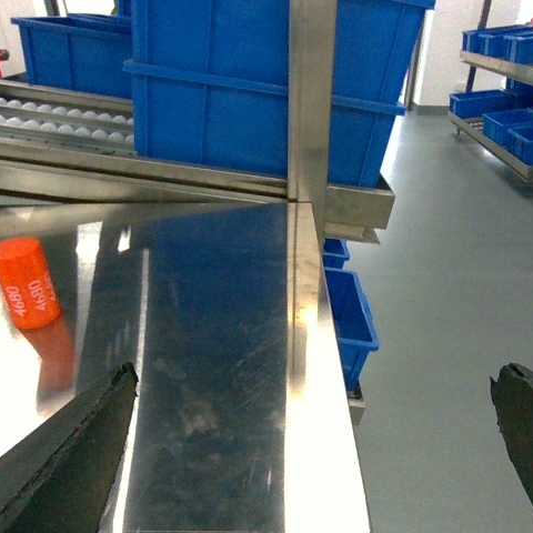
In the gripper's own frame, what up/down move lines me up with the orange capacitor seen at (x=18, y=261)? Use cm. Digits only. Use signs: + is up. -12
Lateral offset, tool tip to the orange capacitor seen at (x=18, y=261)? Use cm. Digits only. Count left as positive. +25
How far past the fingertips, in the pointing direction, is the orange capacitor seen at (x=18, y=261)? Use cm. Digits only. 28
